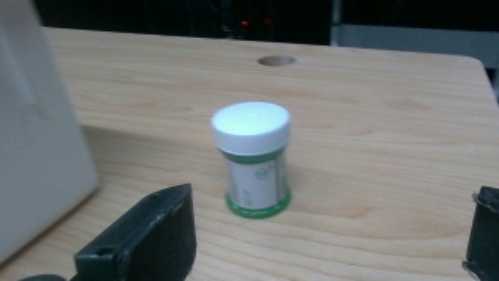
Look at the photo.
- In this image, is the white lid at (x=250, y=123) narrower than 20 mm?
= no
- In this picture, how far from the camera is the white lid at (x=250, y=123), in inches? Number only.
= 6.8
